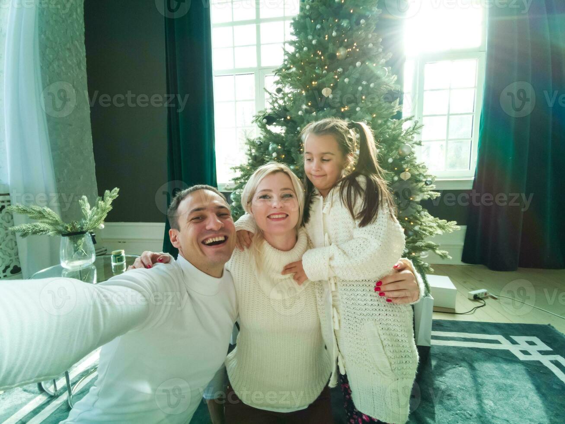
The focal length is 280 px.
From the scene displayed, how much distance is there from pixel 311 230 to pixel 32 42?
10.5 feet

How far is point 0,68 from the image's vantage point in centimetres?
258

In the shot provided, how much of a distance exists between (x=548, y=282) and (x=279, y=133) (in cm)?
298

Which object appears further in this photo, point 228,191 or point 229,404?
point 228,191

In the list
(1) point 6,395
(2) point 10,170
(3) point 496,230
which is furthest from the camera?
(3) point 496,230

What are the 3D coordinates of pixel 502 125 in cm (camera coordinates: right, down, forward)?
(229, -90, 294)

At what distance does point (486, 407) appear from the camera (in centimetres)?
139

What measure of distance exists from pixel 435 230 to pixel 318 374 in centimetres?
127

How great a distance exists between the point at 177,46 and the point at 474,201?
374 centimetres

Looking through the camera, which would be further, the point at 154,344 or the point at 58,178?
the point at 58,178

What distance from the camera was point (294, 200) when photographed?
114 centimetres

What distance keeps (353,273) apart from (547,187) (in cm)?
318

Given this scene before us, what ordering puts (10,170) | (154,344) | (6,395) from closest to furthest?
(154,344) < (6,395) < (10,170)

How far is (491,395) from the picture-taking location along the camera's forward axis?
4.77ft

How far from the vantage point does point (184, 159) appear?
332cm

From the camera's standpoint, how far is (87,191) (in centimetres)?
331

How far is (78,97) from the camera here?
3158mm

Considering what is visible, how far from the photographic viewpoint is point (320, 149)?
1263 millimetres

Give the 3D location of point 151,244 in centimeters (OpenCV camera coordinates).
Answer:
(-173, 43, 373)

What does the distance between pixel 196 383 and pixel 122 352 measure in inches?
9.5

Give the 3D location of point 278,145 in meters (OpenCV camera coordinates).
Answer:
(-0.03, -0.46, 1.97)

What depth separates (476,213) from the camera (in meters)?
3.15
